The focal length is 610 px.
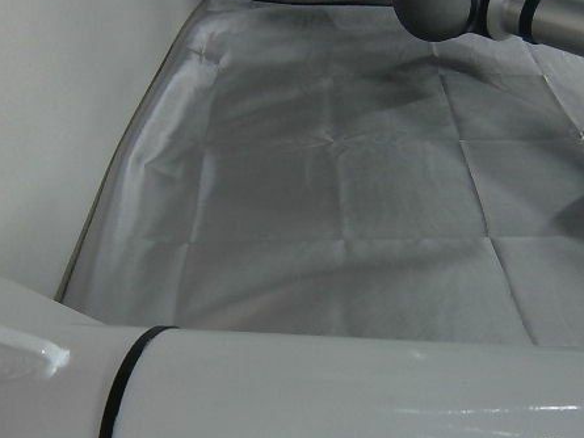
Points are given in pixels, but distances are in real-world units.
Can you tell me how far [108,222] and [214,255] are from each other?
0.132 metres

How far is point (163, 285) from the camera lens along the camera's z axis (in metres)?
0.658

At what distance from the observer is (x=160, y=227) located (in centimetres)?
72.1

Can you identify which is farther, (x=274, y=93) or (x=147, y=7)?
(x=274, y=93)

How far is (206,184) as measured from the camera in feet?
2.586

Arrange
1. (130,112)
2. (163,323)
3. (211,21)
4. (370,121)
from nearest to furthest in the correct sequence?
(163,323) < (130,112) < (370,121) < (211,21)

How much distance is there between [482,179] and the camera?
0.800 meters

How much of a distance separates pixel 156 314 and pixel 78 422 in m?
0.343

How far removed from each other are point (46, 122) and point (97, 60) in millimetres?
145

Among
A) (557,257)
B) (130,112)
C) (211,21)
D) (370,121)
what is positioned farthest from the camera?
(211,21)

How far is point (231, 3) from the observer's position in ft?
3.933

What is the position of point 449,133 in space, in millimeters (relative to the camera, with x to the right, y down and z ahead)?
(230, -126, 886)

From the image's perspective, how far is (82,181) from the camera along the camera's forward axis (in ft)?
2.270

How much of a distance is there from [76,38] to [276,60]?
435mm

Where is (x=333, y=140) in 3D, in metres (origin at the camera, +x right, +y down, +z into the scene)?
(0.060, -0.111, 0.872)

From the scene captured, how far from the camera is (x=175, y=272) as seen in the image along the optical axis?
673mm

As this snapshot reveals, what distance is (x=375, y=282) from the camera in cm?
66.2

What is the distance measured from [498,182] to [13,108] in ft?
1.886

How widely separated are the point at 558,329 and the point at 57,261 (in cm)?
52.2

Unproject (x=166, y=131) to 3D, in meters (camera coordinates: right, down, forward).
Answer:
(-0.174, -0.120, 0.853)

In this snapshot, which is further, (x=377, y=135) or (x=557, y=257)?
(x=377, y=135)

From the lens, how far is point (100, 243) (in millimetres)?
691

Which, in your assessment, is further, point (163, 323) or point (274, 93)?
point (274, 93)
